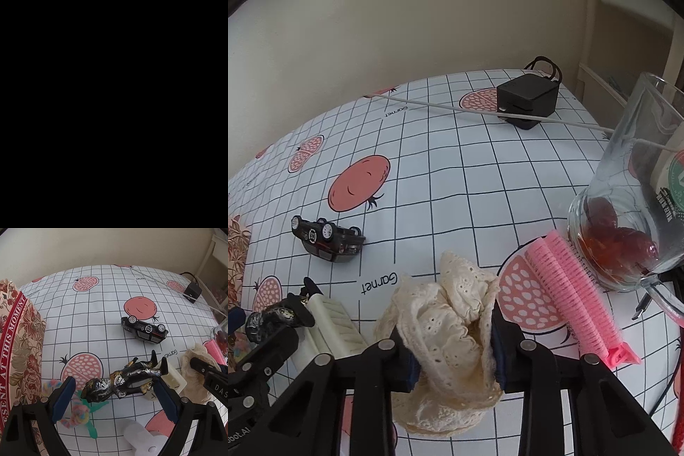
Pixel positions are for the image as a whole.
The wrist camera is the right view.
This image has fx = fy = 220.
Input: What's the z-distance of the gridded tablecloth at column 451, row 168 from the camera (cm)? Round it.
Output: 18
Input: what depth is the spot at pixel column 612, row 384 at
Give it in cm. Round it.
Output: 4
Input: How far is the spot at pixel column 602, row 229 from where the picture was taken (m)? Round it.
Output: 0.10
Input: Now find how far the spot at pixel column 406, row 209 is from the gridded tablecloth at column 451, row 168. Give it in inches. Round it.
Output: 2
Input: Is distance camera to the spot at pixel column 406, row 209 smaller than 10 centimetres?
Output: no
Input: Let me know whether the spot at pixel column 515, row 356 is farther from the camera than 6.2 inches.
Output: no
